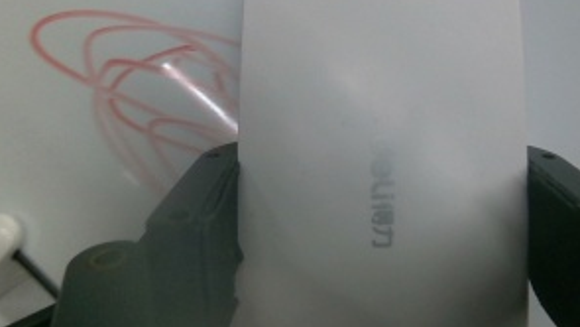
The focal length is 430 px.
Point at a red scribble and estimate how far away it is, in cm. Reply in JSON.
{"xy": [160, 79], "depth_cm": 12.2}
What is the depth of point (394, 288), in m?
0.082
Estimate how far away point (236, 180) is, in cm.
8.5
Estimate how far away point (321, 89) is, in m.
0.086
